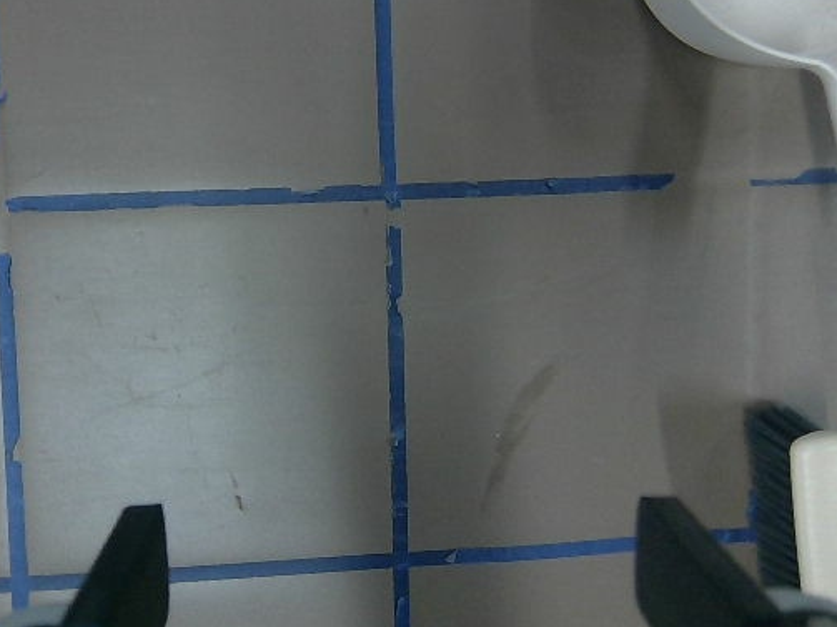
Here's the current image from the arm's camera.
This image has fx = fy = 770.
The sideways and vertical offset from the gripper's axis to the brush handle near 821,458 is 0.275 meters right and 0.102 meters down.
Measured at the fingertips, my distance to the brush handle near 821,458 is 0.413 meters.
